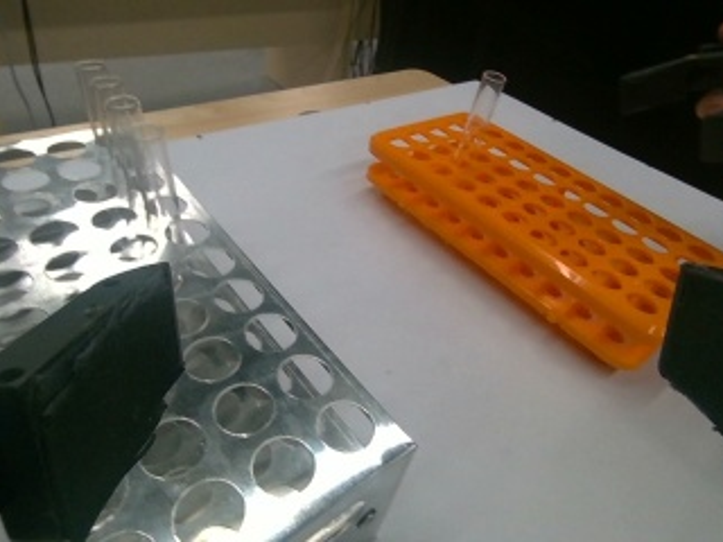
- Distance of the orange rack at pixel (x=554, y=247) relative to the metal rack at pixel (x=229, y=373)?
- That's roughly 0.215 metres.
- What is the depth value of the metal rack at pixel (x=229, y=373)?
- About 0.167 metres.
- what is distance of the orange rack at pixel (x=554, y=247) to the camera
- Estimated at 0.298 metres.
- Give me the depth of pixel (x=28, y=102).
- It's about 1.425 metres away.
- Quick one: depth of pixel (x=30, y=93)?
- The depth is 1.414 metres.
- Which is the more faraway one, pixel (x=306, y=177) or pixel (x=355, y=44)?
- Pixel (x=355, y=44) lies farther out.
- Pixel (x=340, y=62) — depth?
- About 1.848 metres from the camera.
